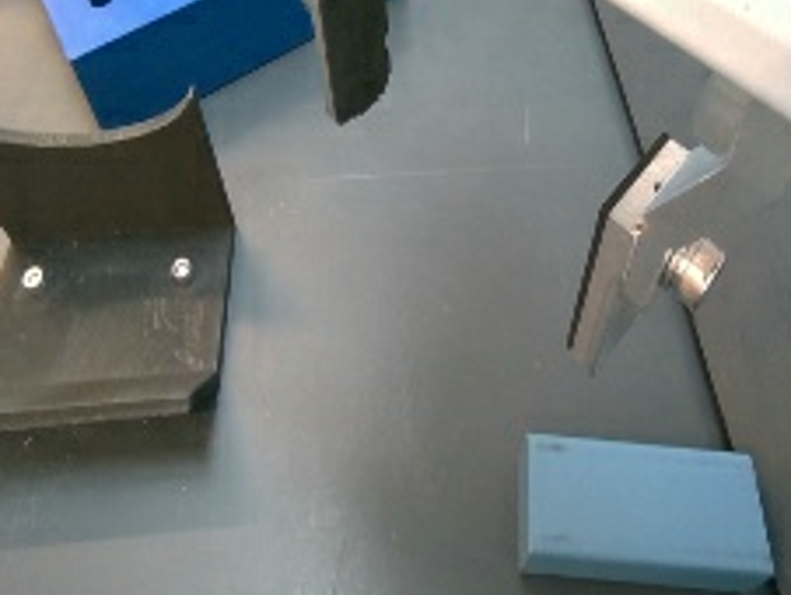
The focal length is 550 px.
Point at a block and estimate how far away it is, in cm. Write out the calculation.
Pixel: (610, 512)
Edge pixels: (522, 503), (763, 525)
Apparent size = sqrt((763 - 522)^2 + (525 - 503)^2) = 242 px
Actual size: about 10.2 cm
Distance from the camera = focal length * actual size / apparent size = 550 * 10.2 / 242 = 23.2 cm
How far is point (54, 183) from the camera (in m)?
0.28
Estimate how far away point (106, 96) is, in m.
0.32
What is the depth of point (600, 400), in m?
0.28
